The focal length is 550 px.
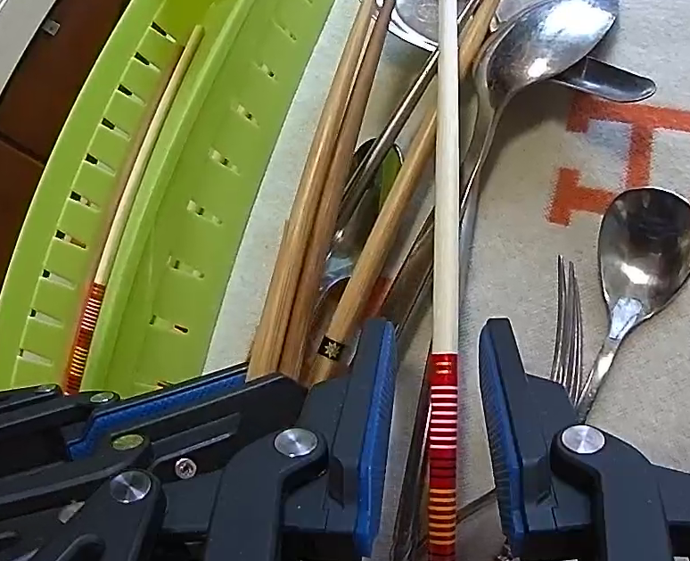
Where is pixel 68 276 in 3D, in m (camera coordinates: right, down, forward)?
(-0.140, 0.002, 0.252)

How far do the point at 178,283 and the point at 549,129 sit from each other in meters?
0.130

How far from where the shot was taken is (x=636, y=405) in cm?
11.4

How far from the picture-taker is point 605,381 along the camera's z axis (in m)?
0.119

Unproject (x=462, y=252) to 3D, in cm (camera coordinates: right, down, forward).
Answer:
(3.3, -0.8, 15.2)

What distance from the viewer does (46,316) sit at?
245mm

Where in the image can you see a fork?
(570, 322)

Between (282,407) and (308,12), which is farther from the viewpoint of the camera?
(308,12)

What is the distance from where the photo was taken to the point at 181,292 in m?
0.185

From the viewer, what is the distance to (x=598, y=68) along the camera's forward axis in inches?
5.34

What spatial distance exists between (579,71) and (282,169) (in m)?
0.116

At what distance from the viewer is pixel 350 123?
0.479ft

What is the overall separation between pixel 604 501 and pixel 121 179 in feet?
0.866

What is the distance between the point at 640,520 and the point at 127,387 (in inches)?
6.11

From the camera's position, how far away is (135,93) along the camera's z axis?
0.268 m

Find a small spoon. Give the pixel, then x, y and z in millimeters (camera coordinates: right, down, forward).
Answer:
[645, 235], at (70, -9, 114)

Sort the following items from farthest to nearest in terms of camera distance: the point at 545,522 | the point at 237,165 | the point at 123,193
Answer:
the point at 123,193 > the point at 237,165 > the point at 545,522

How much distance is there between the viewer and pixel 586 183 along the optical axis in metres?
0.136

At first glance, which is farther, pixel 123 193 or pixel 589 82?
pixel 123 193
